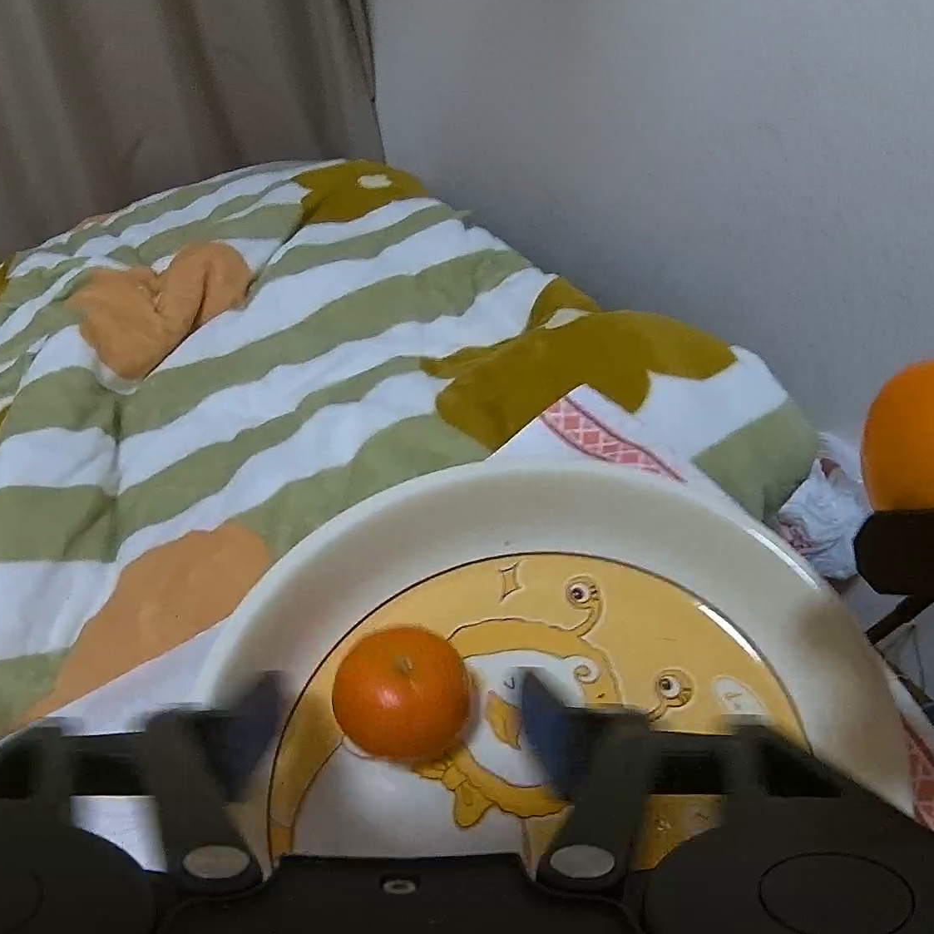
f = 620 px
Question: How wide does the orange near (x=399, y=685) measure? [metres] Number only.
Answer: 0.035

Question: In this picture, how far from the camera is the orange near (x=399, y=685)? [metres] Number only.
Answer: 0.153

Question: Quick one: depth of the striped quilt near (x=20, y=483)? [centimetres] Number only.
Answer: 44.4

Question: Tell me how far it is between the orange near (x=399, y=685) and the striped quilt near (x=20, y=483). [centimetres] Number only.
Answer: 43.6

